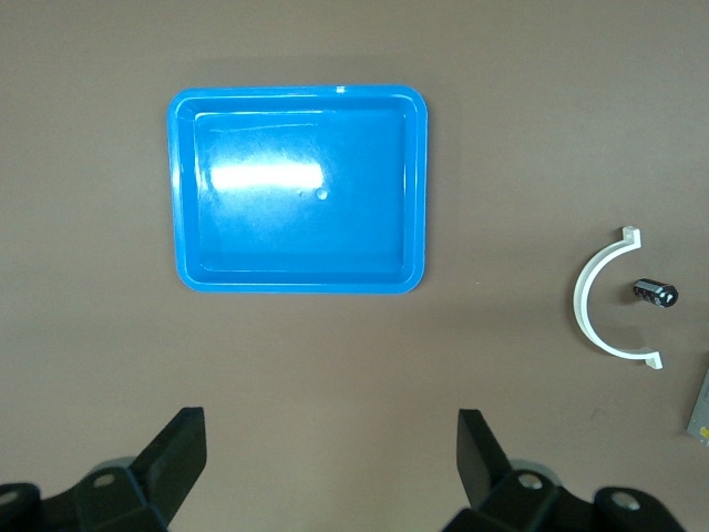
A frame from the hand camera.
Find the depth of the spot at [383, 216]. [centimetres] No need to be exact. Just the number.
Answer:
58
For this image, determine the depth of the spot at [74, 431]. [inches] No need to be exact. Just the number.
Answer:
26
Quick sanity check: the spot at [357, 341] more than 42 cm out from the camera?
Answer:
yes
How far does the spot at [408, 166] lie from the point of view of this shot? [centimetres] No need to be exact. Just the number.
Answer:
56
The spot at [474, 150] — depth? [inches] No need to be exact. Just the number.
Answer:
22
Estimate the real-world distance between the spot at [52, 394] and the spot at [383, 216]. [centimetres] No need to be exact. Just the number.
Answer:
56
